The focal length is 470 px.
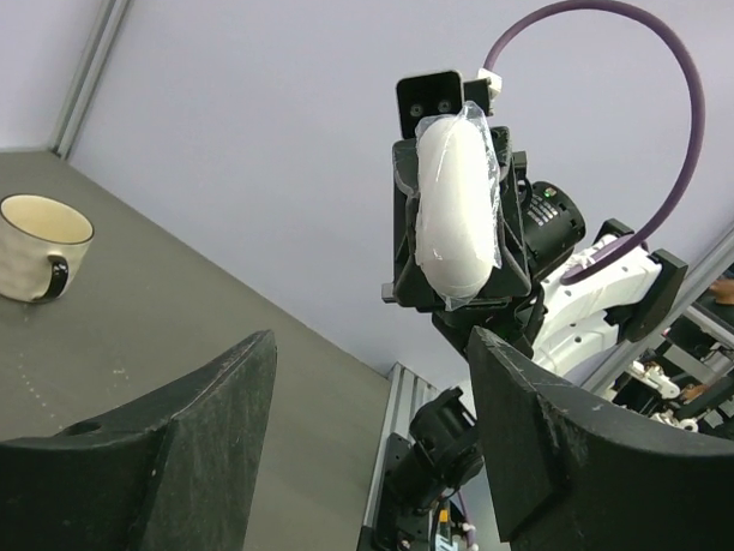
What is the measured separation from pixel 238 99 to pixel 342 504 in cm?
64.2

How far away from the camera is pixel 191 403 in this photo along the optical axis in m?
0.087

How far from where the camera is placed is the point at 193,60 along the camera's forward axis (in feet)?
2.558

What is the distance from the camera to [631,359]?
2.638 feet

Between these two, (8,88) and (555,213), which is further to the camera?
(8,88)

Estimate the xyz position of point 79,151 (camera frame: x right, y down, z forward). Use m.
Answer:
(-0.528, -0.227, 0.854)

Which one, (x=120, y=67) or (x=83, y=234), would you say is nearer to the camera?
(x=83, y=234)

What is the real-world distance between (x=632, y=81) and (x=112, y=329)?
2.583ft

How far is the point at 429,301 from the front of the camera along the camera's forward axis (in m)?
0.236

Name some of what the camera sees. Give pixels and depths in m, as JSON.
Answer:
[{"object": "case", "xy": [458, 208], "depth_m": 0.151}]

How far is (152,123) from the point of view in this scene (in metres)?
0.820

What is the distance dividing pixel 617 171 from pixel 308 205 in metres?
0.502

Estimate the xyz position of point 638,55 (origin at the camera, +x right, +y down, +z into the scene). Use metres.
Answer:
(0.396, -0.320, 0.679)

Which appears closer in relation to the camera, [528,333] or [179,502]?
[179,502]

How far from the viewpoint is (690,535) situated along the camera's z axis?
0.049 metres

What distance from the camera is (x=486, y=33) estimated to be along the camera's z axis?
706 millimetres

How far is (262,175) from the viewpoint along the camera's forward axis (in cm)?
81.6

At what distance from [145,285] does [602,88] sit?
2.371ft
